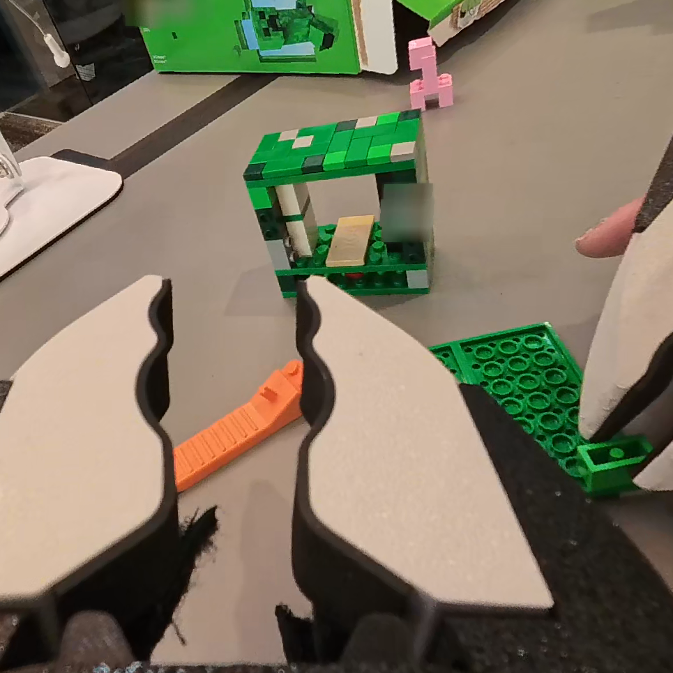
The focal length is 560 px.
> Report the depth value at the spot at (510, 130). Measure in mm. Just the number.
324
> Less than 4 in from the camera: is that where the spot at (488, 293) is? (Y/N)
N
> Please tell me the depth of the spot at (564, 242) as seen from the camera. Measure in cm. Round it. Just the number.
25
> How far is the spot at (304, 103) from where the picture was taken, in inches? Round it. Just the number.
16
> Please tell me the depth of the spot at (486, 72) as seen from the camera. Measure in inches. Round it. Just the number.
15
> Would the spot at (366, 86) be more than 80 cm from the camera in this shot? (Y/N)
N
